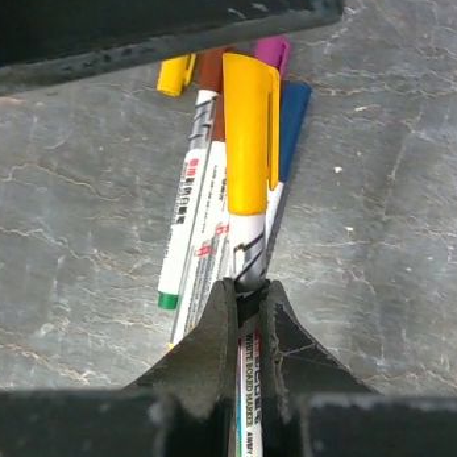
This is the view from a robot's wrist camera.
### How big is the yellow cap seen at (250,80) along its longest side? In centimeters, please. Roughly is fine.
4

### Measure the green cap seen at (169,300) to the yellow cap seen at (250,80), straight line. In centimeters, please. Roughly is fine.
13

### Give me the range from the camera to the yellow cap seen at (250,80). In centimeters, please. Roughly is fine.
13

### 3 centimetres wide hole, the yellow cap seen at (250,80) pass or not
yep

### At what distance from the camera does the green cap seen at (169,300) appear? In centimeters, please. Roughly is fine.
23

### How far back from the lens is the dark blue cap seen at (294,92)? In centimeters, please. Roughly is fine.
22

